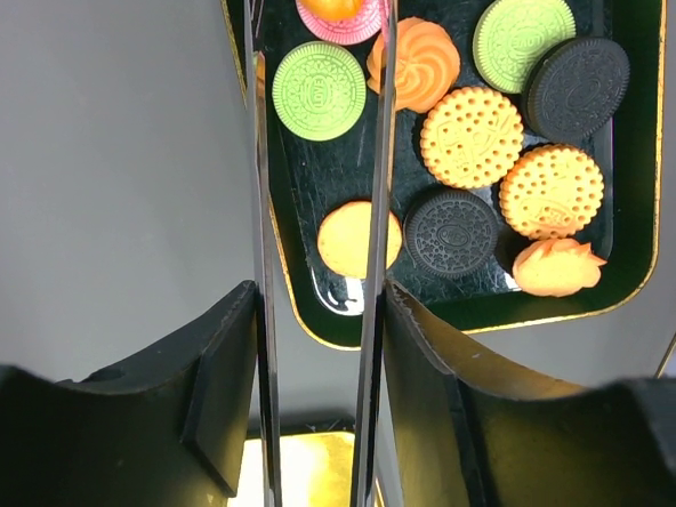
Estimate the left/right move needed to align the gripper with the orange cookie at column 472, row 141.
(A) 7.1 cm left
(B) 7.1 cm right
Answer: (B)
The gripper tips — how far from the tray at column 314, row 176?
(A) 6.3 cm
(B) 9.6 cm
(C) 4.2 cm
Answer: (B)
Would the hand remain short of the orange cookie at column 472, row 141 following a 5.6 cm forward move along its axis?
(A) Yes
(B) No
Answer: (A)
